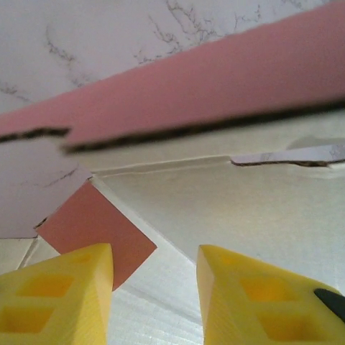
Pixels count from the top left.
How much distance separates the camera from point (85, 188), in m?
Somewhere near 0.090m.

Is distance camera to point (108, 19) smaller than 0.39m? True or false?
True.

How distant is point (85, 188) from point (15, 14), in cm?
Roughly 9.7cm in a straight line.

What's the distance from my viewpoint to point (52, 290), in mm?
Roughly 70mm.

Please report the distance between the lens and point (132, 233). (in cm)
It's about 9.3cm away.

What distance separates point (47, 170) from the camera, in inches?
That's 5.2in.

